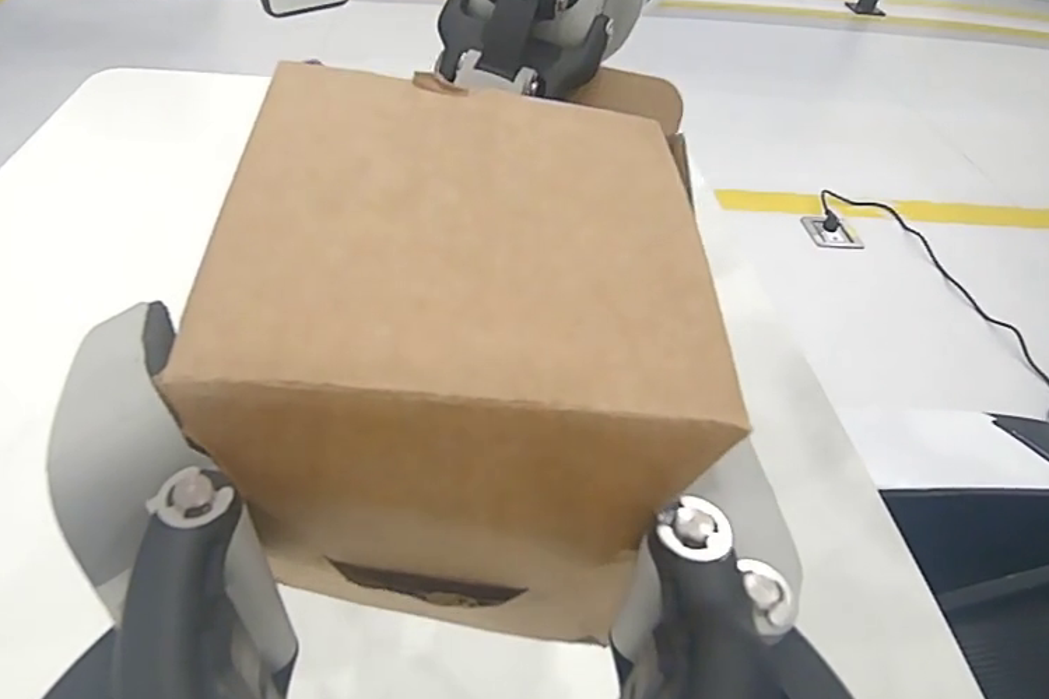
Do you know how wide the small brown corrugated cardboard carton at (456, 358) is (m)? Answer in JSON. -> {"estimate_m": 0.073}
